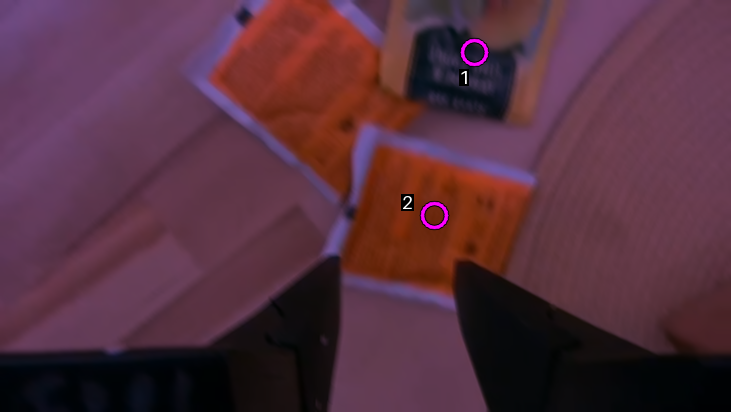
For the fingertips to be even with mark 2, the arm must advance 46 millimetres.
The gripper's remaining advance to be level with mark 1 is 58 millimetres.
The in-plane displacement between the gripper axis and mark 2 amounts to 17 millimetres right and 1 millimetre up.
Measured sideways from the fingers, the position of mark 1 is 31 millimetres right.
